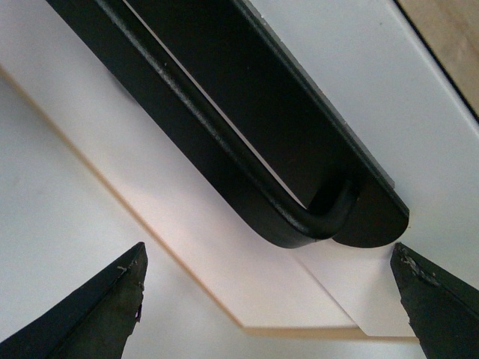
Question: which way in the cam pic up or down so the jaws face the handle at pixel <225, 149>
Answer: up

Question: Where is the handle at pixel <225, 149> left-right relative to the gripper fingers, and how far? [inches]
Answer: left 0.4

